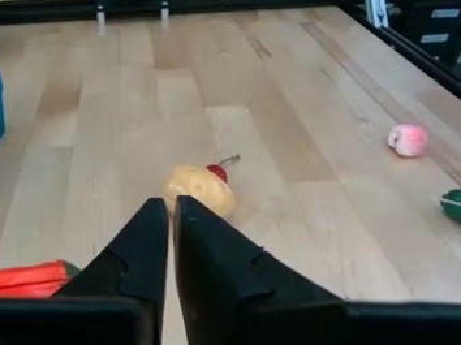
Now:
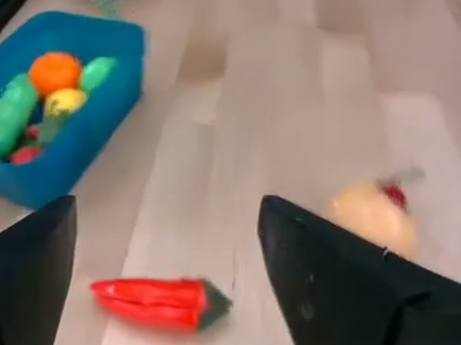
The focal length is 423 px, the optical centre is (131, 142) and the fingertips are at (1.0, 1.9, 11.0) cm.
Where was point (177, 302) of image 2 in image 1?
[41, 278]
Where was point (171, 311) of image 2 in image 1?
[36, 286]
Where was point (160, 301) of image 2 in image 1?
[25, 280]
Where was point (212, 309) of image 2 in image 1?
[72, 277]
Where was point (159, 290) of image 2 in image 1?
[24, 273]
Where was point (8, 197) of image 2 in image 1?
out of view
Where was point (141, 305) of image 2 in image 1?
[7, 287]
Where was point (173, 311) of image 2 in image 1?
[38, 286]
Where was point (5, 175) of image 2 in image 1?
out of view
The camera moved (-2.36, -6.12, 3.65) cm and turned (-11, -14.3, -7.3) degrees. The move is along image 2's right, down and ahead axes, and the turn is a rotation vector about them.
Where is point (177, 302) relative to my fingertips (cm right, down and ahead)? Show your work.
Match in image 1: (41, 278)
Lens distortion: small
Without the rotation = (41, 278) rotated by (11, 14.3, 7.3) degrees = (139, 185)
Shift in y = 185 - 302 = -117 px
Pixels from centre = 185 - 142 = 43 px
Depth = (focal length * move down - pixels from centre * move ahead) / shift = (423 * (-6.12) - 43 * 3.65) / (-117) = (-2588.76 - 156.95) / (-117) = -2745.71 / (-117) = 23.5 cm
Right of the camera = (x - centre x) * depth / focal length = (177 - 131) * 23.5 / 423 = 2.6 cm
Down from the camera = (y - centre y) * depth / focal length = (302 - 142) * 23.5 / 423 = 8.9 cm
Offset = (right, down, depth) - fingertips = (2.6, 8.9, 23.5) - (1.0, 1.9, 11.0) = (1.6, 7.0, 12.5) cm
Between the fingers? no
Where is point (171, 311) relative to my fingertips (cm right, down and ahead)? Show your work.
Match in image 1: (36, 286)
Lens distortion: small
Without the rotation = (36, 286) rotated by (11, 14.3, 7.3) degrees = (134, 191)
Shift in y = 191 - 311 = -120 px
Pixels from centre = 191 - 142 = 49 px
Depth = (focal length * move down - pixels from centre * move ahead) / shift = (423 * (-6.12) - 49 * 3.65) / (-120) = (-2588.76 - 178.85) / (-120) = -2767.61 / (-120) = 23.1 cm
Right of the camera = (x - centre x) * depth / focal length = (171 - 131) * 23.1 / 423 = 2.2 cm
Down from the camera = (y - centre y) * depth / focal length = (311 - 142) * 23.1 / 423 = 9.2 cm
Offset = (right, down, depth) - fingertips = (2.2, 9.2, 23.1) - (1.0, 1.9, 11.0) = (1.2, 7.3, 12.1) cm
Between the fingers? no
